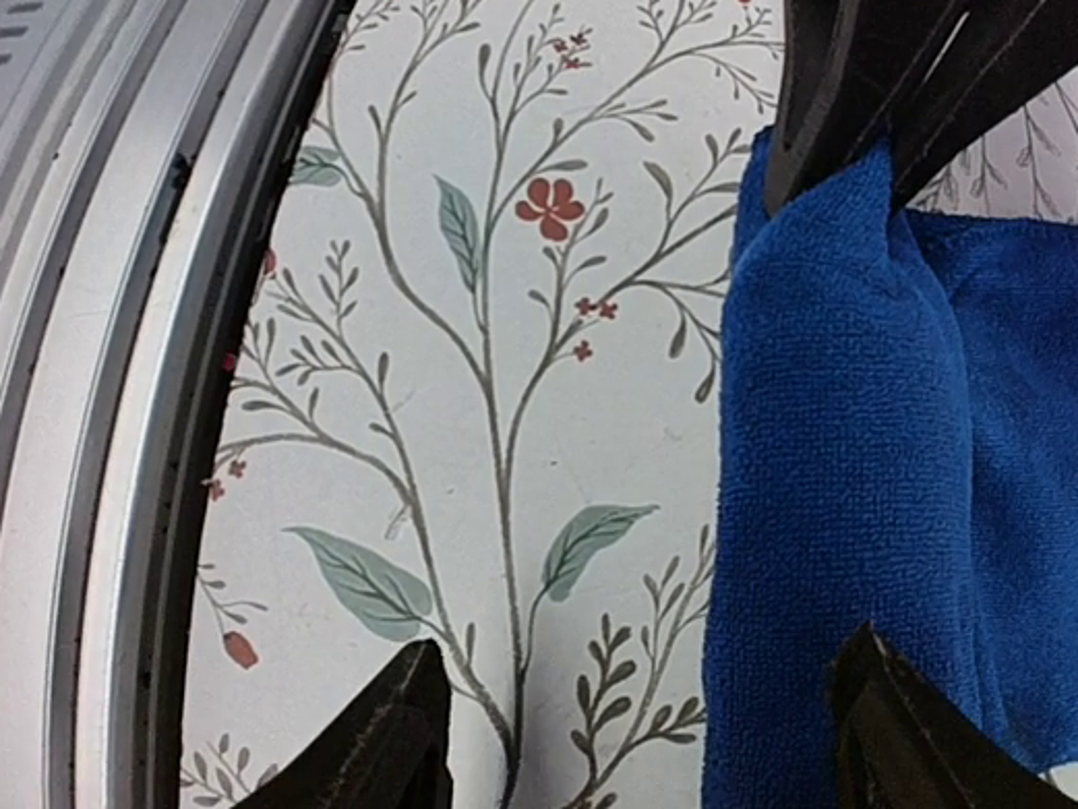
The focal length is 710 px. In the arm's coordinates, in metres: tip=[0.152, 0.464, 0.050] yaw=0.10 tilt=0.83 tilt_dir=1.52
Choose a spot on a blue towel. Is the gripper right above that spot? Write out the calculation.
Blue towel: pixel (996, 439)
Going straight down, the gripper lands at: (611, 648)
Offset right in the image ≈ 0.084 m
Offset up in the image ≈ 0.038 m
Image right, in the arm's axes = (cos(yaw), sin(yaw)) = (cos(0.10), sin(0.10)) = (0.995, 0.100)
Image up, in the arm's axes = (-sin(yaw), cos(yaw)) = (-0.100, 0.995)
Move = offset right × image right + offset up × image up = 0.084 × (0.995, 0.100) + 0.038 × (-0.100, 0.995) = (0.080, 0.046) m
Goal = tip + move = (0.152, 0.464) + (0.080, 0.046) = (0.232, 0.510) m
Distance to move = √(0.080² + 0.046²) = 0.092 m
Lined up (within 0.02 m)? 0.092 ≥ 0.02, so no
